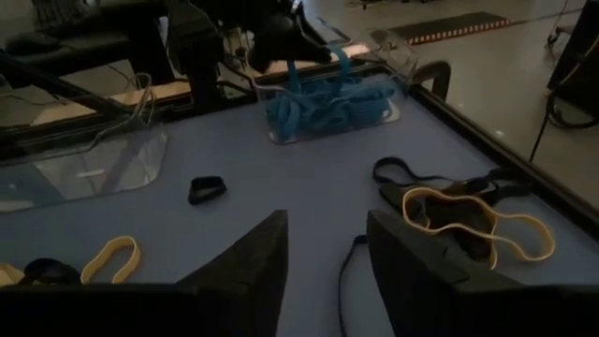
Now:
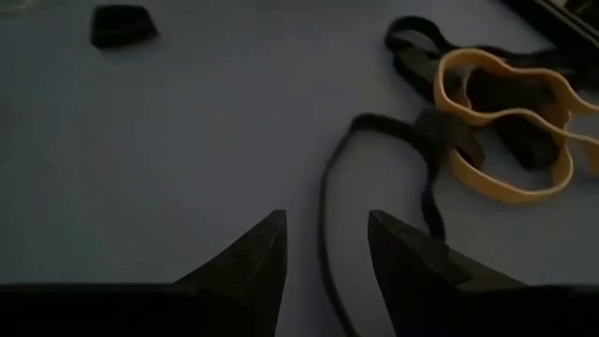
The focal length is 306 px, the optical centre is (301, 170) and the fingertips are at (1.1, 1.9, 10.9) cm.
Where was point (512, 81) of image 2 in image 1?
[451, 205]
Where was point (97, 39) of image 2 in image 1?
[191, 199]
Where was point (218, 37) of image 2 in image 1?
[265, 188]
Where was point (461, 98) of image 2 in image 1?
[422, 217]
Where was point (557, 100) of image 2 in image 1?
[485, 213]
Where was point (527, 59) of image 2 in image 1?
[460, 187]
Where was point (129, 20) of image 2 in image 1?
[211, 184]
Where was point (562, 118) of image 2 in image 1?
[490, 224]
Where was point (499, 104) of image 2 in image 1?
[446, 219]
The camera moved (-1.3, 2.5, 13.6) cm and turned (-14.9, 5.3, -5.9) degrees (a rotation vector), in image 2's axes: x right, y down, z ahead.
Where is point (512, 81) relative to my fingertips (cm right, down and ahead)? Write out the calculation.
Same point in image 1: (451, 205)
Lens distortion: small
Corrected for the turn = (451, 205) rotated by (14.9, -5.3, 5.9) degrees = (417, 139)
Parallax in x = 417 − 512 = -95 px
Pixels from centre = 417 − 301 = 116 px
Depth = (focal length × move right − pixels from centre × move ahead) / parallax = (306 × (-1.3) − 116 × 13.6) / (-95) = (-397.8 − 1577.6) / (-95) = -1975.4 / (-95) = 20.8 cm
Right of the camera ≈ 14.5 cm
Down from the camera ≈ -6.1 cm
From the fingertips = (right, down, depth) − fingertips = (14.5, -6.1, 20.8) − (1.1, 1.9, 10.9) = (13.4, -8.0, 9.9) cm
Is that point where the fingertips would close? no
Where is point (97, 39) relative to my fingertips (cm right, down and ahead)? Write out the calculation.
Same point in image 1: (191, 199)
Lens distortion: small
Corrected for the turn = (191, 199) rotated by (14.9, -5.3, 5.9) degrees = (158, 105)
Parallax in y = 105 − 39 = 66 px
Pixels from centre = 105 − 170 = -65 px
Depth = (focal length × move down − pixels from centre × move ahead) / parallax = (306 × 2.5 − (-65) × 13.6) / 66 = (765 − (-884)) / 66 = 1649 / 66 = 25.0 cm
Right of the camera ≈ -16.9 cm
Down from the camera ≈ -10.8 cm
From the fingertips = (right, down, depth) − fingertips = (-16.9, -10.8, 25.0) − (1.1, 1.9, 10.9) = (-18.0, -12.7, 14.1) cm
Is that point where the fingertips would close? no
